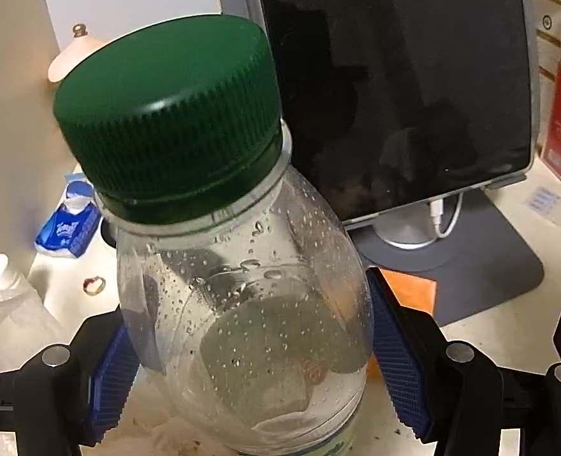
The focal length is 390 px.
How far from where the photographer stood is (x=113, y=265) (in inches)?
13.83

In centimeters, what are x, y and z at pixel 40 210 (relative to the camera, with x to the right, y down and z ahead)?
(-27.4, -1.3, 38.9)

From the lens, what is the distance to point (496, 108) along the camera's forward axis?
0.256 m

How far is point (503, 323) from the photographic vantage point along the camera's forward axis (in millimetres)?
265

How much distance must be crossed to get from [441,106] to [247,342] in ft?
0.776

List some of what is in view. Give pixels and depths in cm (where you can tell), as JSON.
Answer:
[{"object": "clear plastic bottle", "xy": [245, 313]}, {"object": "green cap", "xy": [168, 109], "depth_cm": 3.9}]

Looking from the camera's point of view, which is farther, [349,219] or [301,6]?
[349,219]

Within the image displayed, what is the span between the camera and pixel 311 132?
0.235 meters

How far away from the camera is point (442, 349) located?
8.2 centimetres

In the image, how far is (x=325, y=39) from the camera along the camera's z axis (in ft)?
0.700

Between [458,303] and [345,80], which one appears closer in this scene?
[345,80]

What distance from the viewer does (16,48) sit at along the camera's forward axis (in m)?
0.344

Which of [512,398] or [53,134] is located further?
[53,134]

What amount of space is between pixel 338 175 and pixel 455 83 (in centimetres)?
10.8

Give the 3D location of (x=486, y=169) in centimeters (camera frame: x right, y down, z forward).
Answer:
(16.3, -4.1, 27.5)

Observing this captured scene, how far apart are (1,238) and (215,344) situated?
13.94 inches

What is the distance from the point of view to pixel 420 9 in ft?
0.705
